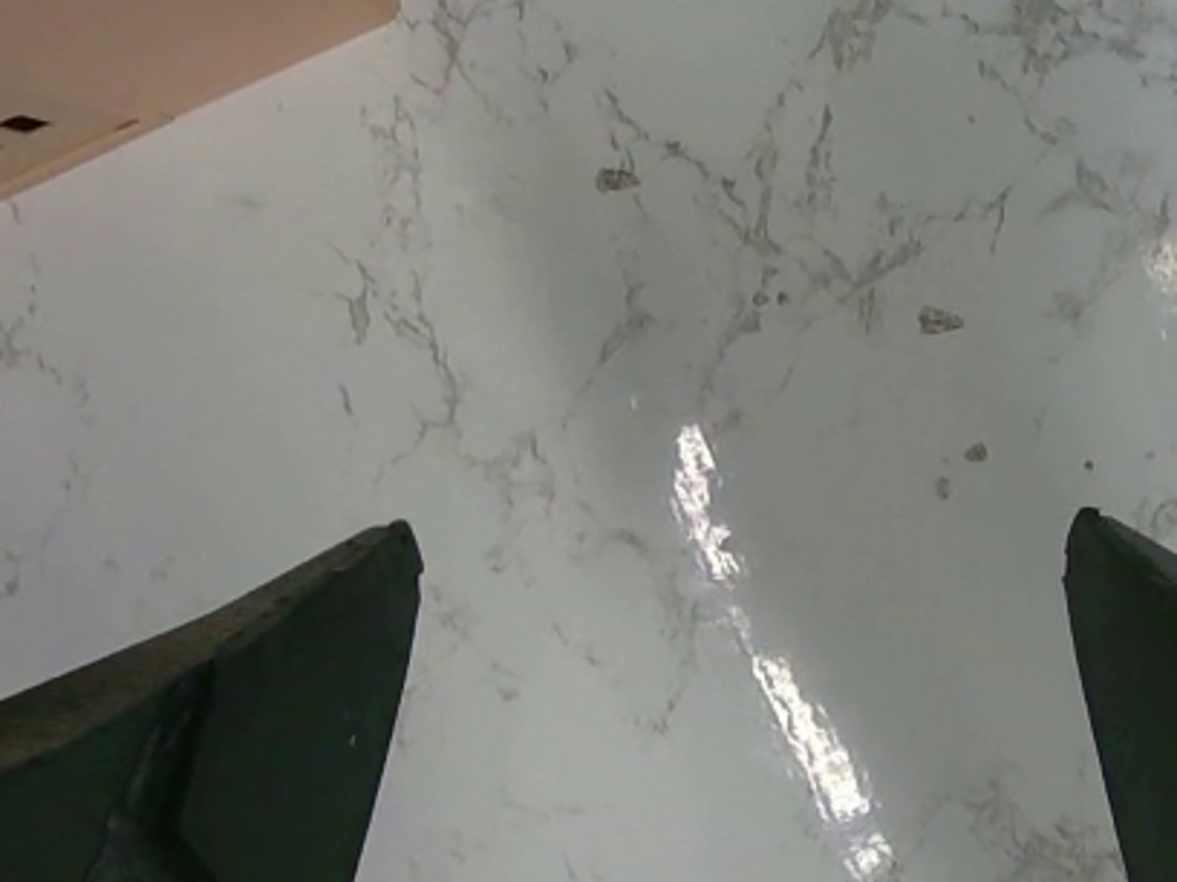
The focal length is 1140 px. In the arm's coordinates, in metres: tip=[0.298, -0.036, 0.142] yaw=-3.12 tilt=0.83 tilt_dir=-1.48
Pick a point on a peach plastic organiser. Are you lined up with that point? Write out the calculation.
Peach plastic organiser: at (108, 10)
Spot straight below the gripper: (786, 451)
Error right in the image ≈ -0.125 m
Error up in the image ≈ 0.091 m
Image right, in the arm's axes = (cos(yaw), sin(yaw)) = (cos(-3.12), sin(-3.12)) = (-1.000, -0.022)
Image up, in the arm's axes = (-sin(yaw), cos(yaw)) = (0.022, -1.000)
Move = error right × image right + error up × image up = -0.125 × (-1.000, -0.022) + 0.091 × (0.022, -1.000) = (0.127, -0.088) m
New position = tip + move = (0.298, -0.036) + (0.127, -0.088) = (0.425, -0.124) m
Distance to move = √(0.127² + (-0.088)²) = 0.155 m
Lined up (within 0.02 m)? 0.155 ≥ 0.02, so no
